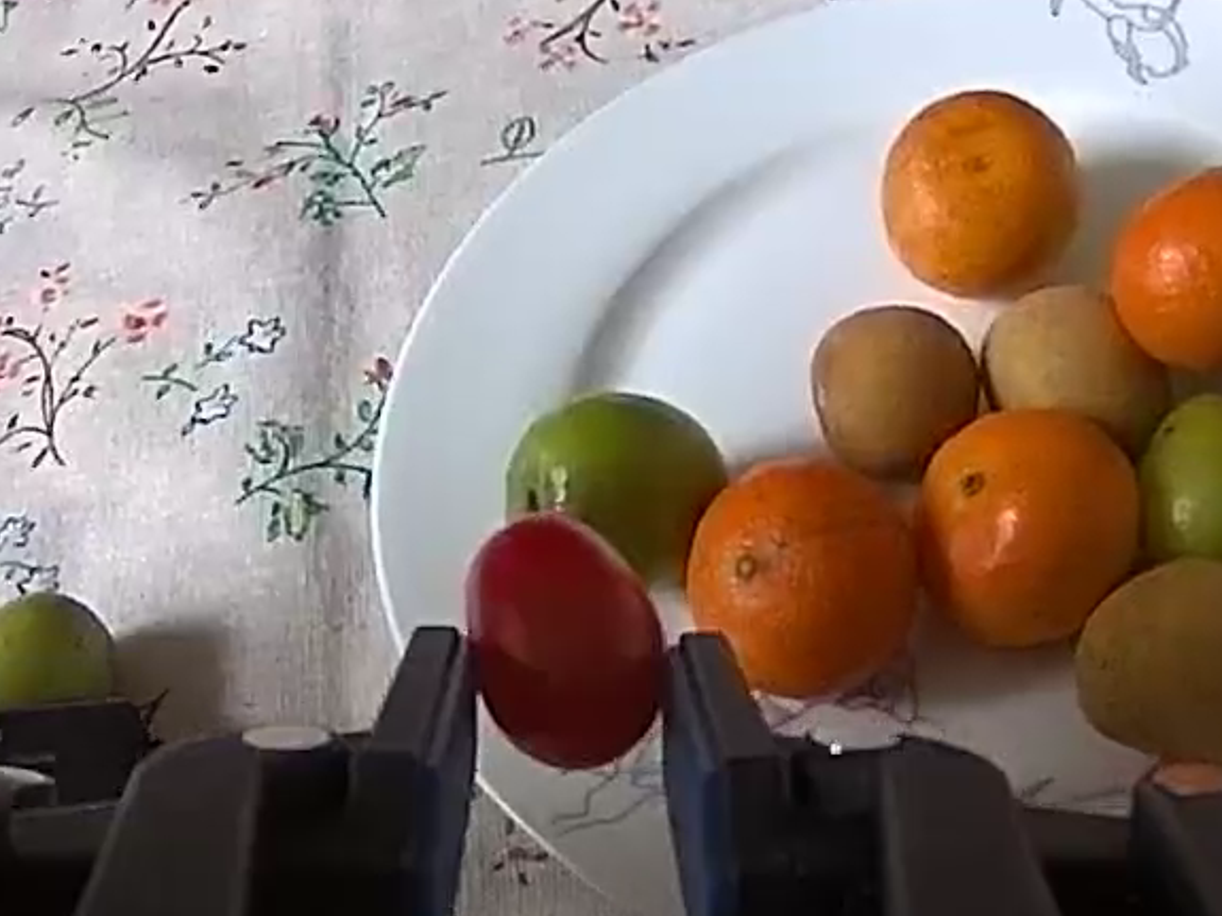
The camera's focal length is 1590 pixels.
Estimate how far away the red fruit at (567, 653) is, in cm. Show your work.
Actual size ≈ 2.4 cm
Edges: (527, 516), (601, 765)
Size in the image = √((601 − 527)² + (765 − 516)²) = 260 px
Distance = focal length × actual size ÷ size in the image = 1590 × 2.4 ÷ 260 = 14.7 cm
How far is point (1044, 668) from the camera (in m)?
0.21
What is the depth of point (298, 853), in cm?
9.7
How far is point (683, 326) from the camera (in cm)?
27.4
